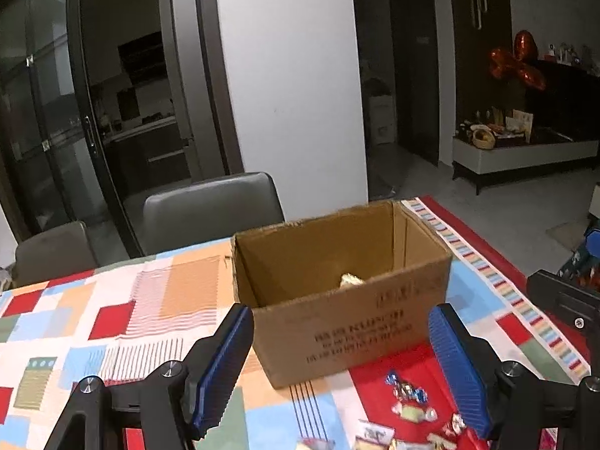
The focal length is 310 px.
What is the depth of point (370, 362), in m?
0.380
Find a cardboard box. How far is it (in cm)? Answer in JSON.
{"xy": [315, 327], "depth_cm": 30.5}
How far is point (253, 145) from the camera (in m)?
1.334
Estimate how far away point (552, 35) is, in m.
2.131
